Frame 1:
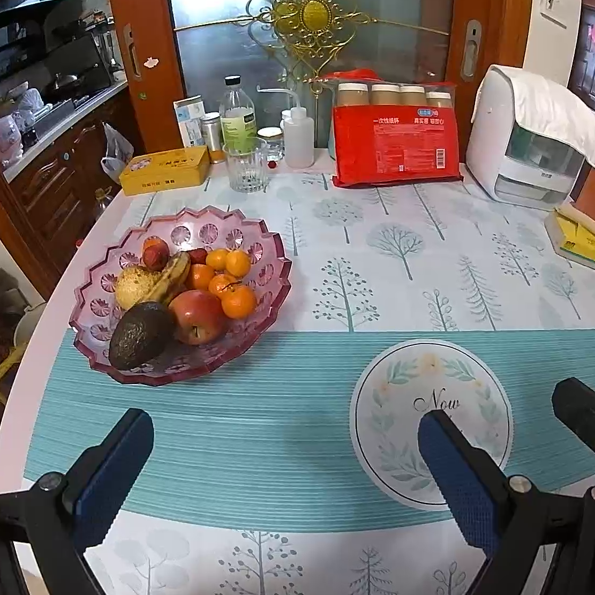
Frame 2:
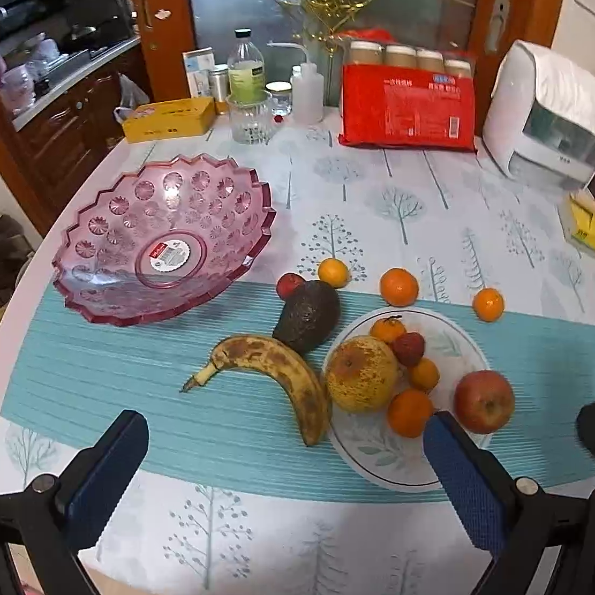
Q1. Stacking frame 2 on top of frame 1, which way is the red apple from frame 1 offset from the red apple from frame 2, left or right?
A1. left

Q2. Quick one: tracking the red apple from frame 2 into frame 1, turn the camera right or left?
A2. left

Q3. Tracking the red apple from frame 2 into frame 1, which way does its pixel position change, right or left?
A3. left

